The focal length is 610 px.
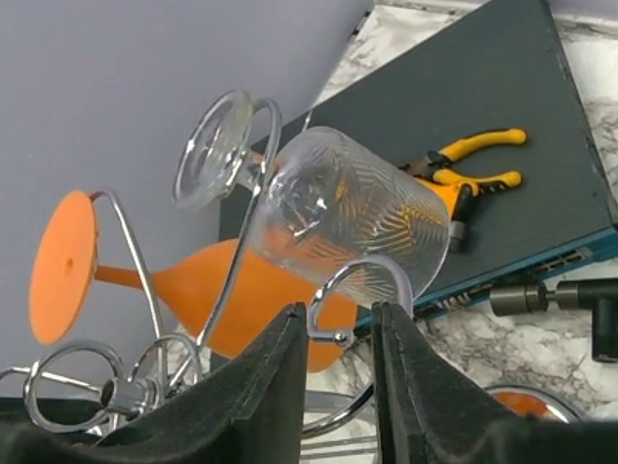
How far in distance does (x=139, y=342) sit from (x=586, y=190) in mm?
630

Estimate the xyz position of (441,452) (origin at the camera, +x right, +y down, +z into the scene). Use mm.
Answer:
(13, 22, 59)

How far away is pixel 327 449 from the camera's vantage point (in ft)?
1.885

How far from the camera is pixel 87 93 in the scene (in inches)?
27.75

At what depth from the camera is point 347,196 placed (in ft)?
0.812

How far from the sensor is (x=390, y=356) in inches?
4.18

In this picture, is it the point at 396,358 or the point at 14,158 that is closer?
the point at 396,358

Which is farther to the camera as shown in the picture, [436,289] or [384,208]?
[436,289]

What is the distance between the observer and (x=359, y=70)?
2.512ft

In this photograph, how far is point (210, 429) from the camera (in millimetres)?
79

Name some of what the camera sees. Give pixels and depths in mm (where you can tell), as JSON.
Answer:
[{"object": "black T-tool", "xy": [594, 301], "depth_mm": 434}, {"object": "orange glass", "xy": [178, 285]}]

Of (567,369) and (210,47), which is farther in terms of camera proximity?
(210,47)

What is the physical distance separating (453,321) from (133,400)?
36.1 centimetres

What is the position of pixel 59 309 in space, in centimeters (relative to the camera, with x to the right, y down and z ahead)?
(-11.4, 3.5, 28.8)

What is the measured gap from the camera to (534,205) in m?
0.469

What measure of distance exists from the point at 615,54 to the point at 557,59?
0.064m

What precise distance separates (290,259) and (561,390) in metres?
0.299

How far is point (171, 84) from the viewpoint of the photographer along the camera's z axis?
2.466 ft
